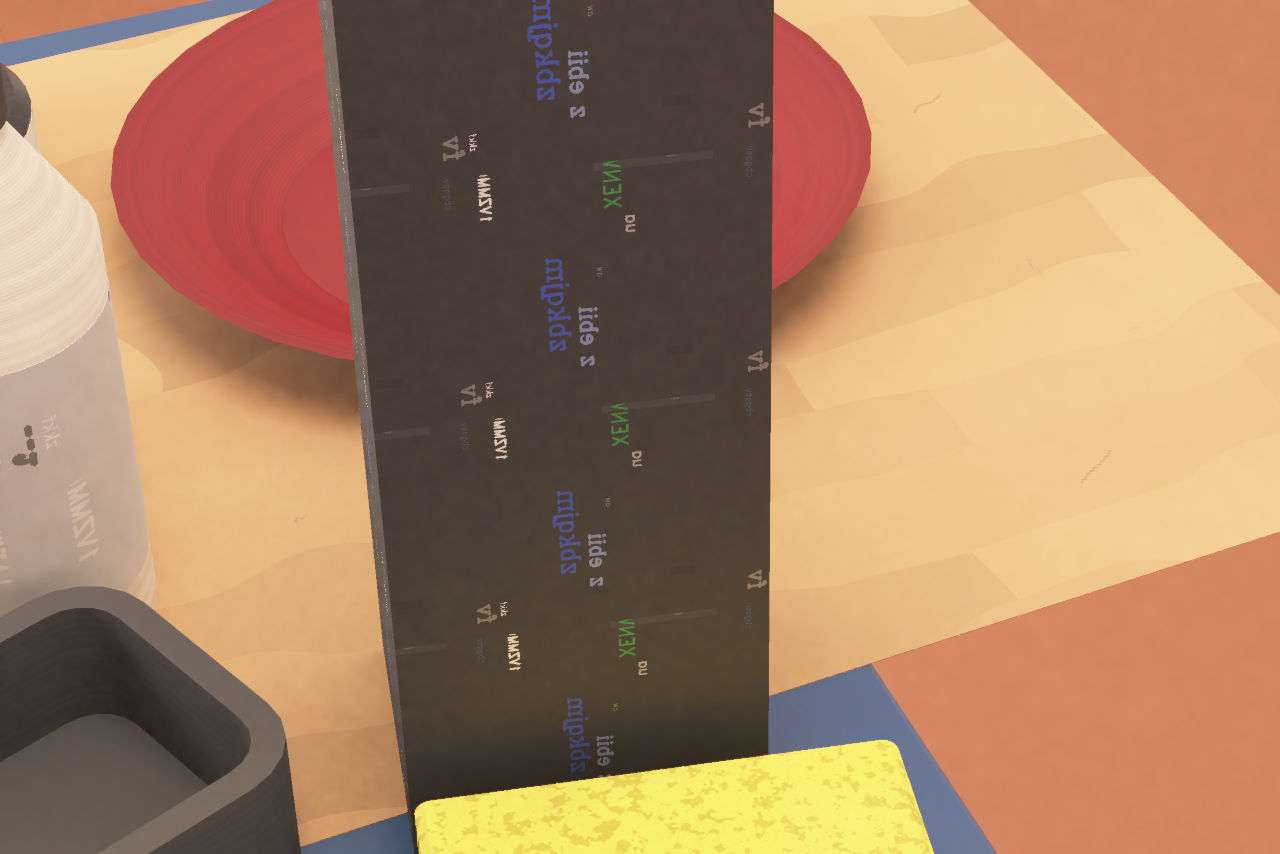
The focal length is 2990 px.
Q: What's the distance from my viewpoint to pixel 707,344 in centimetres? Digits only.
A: 55.0
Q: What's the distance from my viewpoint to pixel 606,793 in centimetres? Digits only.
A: 59.0
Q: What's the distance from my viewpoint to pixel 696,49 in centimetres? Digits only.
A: 51.1
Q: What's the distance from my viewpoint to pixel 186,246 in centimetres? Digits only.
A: 77.0
